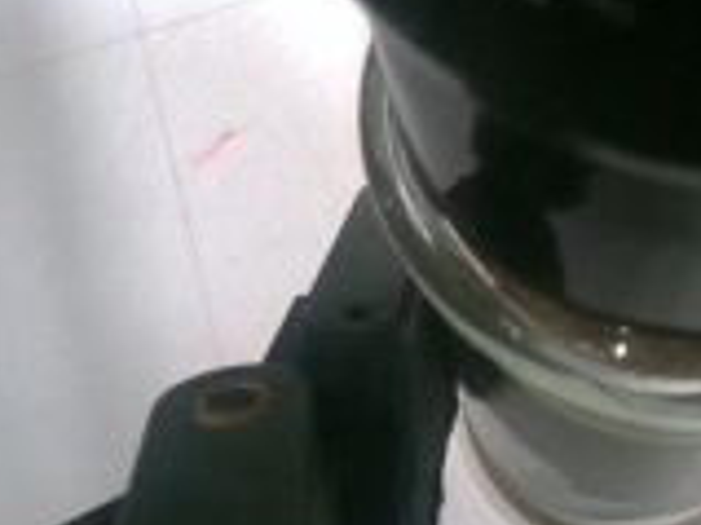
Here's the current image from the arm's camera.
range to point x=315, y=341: 7.9 centimetres
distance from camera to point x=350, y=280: 8.6 centimetres
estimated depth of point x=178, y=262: 22.6 centimetres
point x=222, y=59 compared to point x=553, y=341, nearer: point x=553, y=341
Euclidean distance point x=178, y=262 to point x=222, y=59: 5.5 centimetres
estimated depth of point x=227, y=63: 24.5 centimetres
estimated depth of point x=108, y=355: 22.0 centimetres
